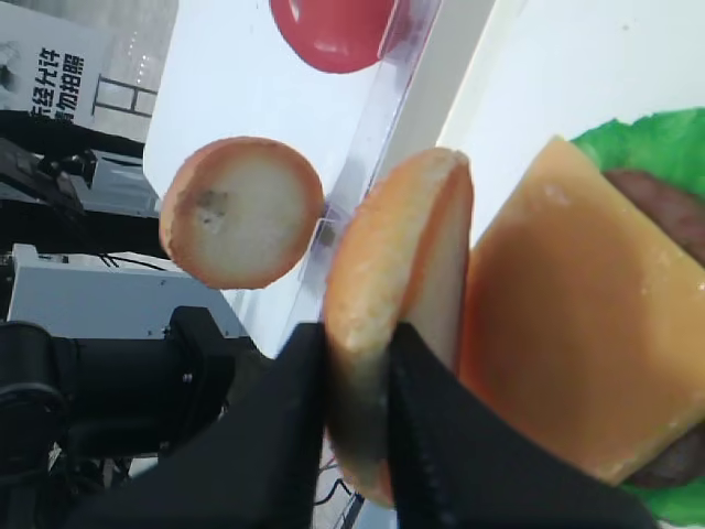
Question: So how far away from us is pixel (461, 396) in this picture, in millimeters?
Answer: Its depth is about 86 mm.

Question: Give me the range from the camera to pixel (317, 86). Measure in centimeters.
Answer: 37.6 cm, roughly.

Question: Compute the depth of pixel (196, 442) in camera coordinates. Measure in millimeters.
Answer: It's roughly 72 mm from the lens.

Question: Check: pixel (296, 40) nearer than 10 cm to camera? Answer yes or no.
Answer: No.

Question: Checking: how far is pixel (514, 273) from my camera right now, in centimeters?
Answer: Pixel (514, 273) sits about 17.1 cm away.

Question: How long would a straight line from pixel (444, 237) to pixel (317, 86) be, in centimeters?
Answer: Estimated: 27.5 cm.

